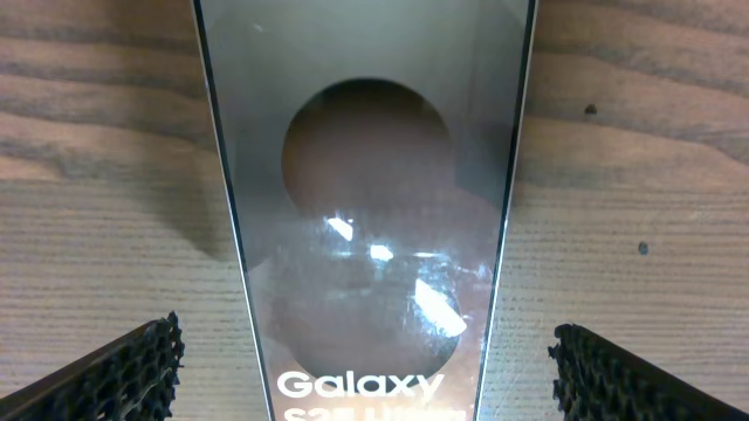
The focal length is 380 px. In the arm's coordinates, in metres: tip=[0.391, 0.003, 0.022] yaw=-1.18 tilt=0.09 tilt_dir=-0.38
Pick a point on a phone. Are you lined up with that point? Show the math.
Phone: pixel (368, 88)
Going straight down, the gripper lands at: (369, 289)
Offset right in the image: about 0.000 m
Offset up in the image: about 0.060 m
Image right, in the arm's axes = (cos(yaw), sin(yaw)) = (cos(-1.18), sin(-1.18)) = (0.381, -0.925)
Image up, in the arm's axes = (-sin(yaw), cos(yaw)) = (0.925, 0.381)
Move = offset right * image right + offset up * image up = 0.000 * (0.381, -0.925) + 0.060 * (0.925, 0.381) = (0.056, 0.023) m
New position = tip + move = (0.391, 0.003) + (0.056, 0.023) = (0.447, 0.026) m
Length of the move = sqrt(0.056^2 + 0.023^2) = 0.061 m
Lined up (within 0.02 m)? 0.061 >= 0.02, so no
